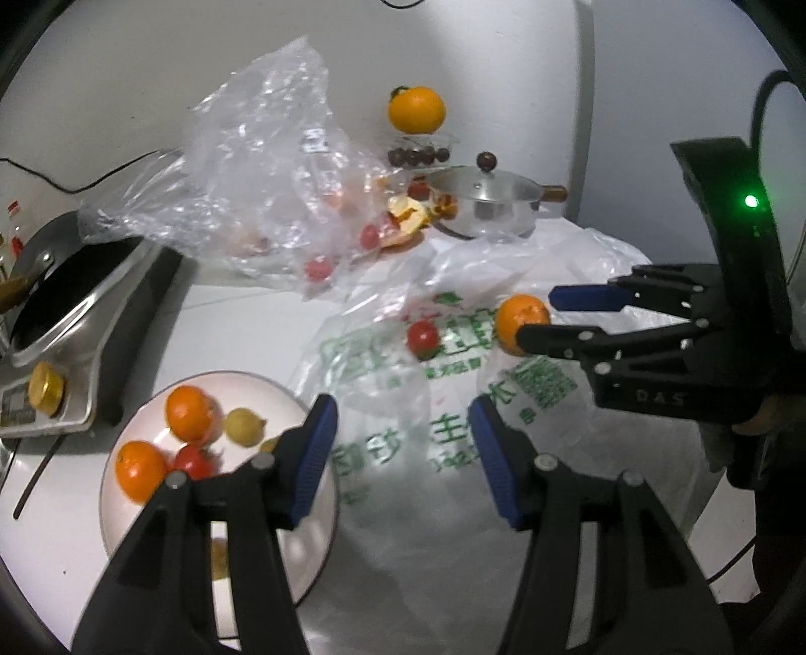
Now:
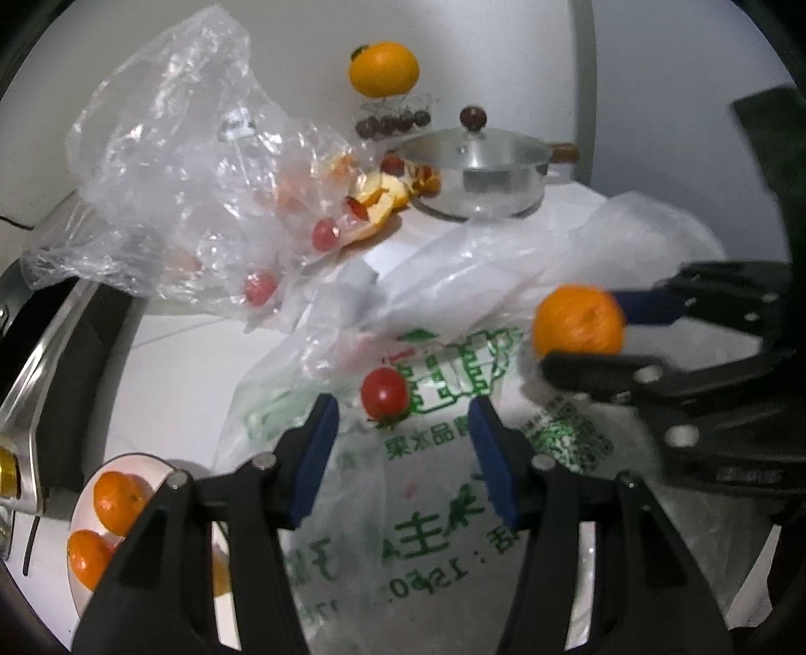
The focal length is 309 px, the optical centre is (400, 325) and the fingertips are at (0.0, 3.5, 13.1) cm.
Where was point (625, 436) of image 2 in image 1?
[585, 380]
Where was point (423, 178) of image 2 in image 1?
[445, 204]
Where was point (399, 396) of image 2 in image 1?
[433, 339]
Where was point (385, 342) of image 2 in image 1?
[426, 303]
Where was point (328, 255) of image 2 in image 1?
[371, 253]
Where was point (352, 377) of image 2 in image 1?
[402, 324]
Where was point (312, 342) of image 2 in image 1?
[376, 297]
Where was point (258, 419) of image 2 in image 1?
[335, 347]
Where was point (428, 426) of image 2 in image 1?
[450, 362]
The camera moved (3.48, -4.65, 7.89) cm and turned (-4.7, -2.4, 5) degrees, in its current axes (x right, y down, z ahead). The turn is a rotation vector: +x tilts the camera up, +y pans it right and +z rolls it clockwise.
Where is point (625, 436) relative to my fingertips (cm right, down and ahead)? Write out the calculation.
Same point in image 1: (585, 380)
Lens distortion: too large to triangulate
Depth ≈ 12.7 cm
Right of the camera ≈ 12.3 cm
Down from the camera ≈ 6.0 cm
From the fingertips = (right, down, depth) - fingertips = (12.3, 6.0, 12.7) - (0.0, 3.5, 13.1) = (12.3, 2.5, -0.4) cm
Between the fingers? no
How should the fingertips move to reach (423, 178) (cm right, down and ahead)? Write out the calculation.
Same point in image 1: (445, 204)
Lens distortion: small
Corrected for the turn = (445, 204) rotated by (4.7, 2.4, -5) degrees = (448, 169)
Shift in x = 448 - 423 = 25 px
Pixels from centre = 448 - 400 = 48 px
Depth = (focal length · move right - pixels from centre · move ahead) / shift = (309 · 3.48 - 48 · 7.89) / 25 = (1075.32 - 378.72) / 25 = 696.6 / 25 = 27.9 cm
Right of the camera ≈ 2.3 cm
Down from the camera ≈ -14.4 cm
From the fingertips = (right, down, depth) - fingertips = (2.3, -14.4, 27.9) - (0.0, 3.5, 13.1) = (2.3, -17.9, 14.8) cm
Between the fingers? no
